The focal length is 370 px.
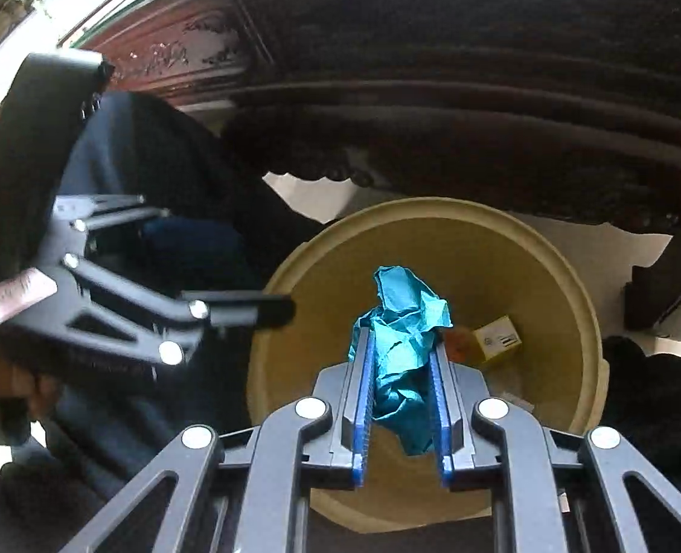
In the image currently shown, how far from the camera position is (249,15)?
24.6 cm

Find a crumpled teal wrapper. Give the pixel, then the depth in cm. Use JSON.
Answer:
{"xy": [404, 324], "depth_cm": 11.8}

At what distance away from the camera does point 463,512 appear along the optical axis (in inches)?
8.86

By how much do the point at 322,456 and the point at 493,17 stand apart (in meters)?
0.244

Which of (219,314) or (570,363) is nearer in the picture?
(219,314)

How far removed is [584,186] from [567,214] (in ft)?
0.107

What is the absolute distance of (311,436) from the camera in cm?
7.8

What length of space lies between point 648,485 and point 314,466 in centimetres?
6.9

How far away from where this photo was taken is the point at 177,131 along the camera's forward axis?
281 mm

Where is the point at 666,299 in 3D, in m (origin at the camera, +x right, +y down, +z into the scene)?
(0.374, 0.036, 0.308)

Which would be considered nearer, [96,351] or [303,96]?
[96,351]

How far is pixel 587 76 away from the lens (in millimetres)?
177

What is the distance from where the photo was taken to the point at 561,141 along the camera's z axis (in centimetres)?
22.5

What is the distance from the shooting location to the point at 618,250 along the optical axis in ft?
1.539

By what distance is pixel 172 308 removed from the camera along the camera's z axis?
4.99 inches

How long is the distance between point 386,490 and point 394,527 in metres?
0.095

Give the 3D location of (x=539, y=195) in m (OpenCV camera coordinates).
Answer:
(0.165, -0.067, 0.272)

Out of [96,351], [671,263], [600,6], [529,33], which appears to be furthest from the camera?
[671,263]
